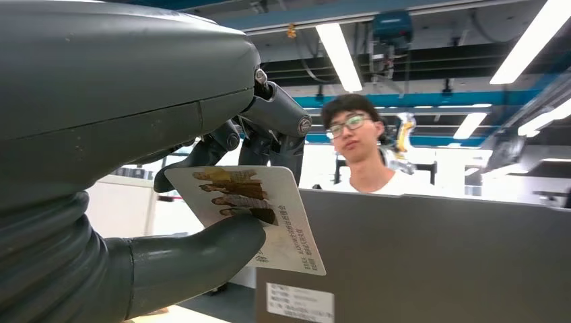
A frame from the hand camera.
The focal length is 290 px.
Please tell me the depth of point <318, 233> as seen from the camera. 0.255m
